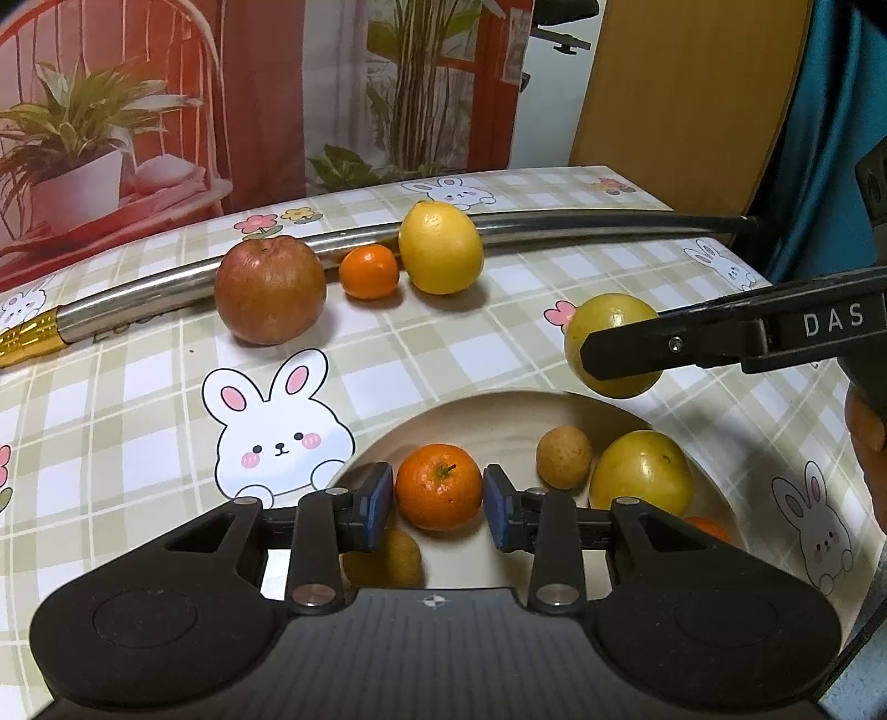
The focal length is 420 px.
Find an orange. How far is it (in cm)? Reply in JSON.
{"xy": [438, 490], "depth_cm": 13.3}
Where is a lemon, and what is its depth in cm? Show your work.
Location: (442, 248)
Endpoints: (399, 248), (483, 248)
Span in pixels = 483 - 399 = 84 px
Physical span ≈ 5.0 cm
Distance from the camera = focal length · physical span / span in pixels = 420 · 5.0 / 84 = 25.0 cm
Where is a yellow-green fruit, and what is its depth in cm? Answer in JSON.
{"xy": [645, 463], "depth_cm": 13.7}
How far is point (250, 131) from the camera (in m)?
0.42
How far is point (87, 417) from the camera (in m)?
0.17
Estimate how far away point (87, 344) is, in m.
0.20
